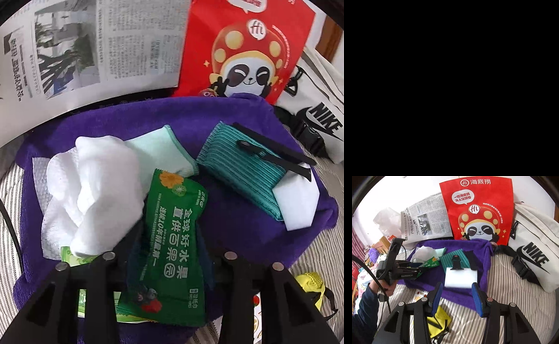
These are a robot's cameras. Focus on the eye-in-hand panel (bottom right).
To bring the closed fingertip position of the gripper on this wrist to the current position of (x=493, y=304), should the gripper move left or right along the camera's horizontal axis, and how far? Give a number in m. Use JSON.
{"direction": "right", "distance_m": 0.036}

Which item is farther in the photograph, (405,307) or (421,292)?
(421,292)

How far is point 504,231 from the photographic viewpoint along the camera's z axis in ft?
0.729

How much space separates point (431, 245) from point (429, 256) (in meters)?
0.077

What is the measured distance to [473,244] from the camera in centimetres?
28.8

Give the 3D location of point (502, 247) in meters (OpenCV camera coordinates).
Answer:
(0.170, -0.063, 0.262)

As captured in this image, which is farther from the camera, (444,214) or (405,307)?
(444,214)

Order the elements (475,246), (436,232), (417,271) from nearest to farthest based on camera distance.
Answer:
1. (417,271)
2. (475,246)
3. (436,232)

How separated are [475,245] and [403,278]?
0.261 meters

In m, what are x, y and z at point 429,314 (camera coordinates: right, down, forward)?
(-0.027, 0.050, 0.062)

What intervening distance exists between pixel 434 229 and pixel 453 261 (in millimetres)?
183

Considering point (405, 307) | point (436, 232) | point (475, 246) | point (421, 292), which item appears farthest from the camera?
point (436, 232)

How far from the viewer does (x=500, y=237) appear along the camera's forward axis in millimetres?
248

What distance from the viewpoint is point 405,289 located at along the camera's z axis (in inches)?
10.01

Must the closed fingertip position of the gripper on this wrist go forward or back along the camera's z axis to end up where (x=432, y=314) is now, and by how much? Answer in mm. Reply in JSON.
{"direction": "back", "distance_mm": 66}

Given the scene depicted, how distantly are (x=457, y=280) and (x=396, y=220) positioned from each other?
418 millimetres

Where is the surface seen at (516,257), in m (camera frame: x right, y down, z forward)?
(0.192, -0.021, 0.206)

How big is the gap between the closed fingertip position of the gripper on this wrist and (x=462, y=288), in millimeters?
65

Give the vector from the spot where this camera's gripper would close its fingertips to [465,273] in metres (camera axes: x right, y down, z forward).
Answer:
(0.020, -0.014, 0.066)

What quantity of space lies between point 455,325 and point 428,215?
1.285 feet

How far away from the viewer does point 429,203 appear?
23.0cm

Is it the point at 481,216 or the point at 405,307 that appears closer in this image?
the point at 405,307

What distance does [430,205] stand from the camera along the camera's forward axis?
0.237m

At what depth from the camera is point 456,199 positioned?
0.198 meters

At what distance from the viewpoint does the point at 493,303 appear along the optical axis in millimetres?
68

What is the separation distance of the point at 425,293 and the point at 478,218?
30.0 cm

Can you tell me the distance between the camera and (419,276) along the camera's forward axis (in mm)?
270
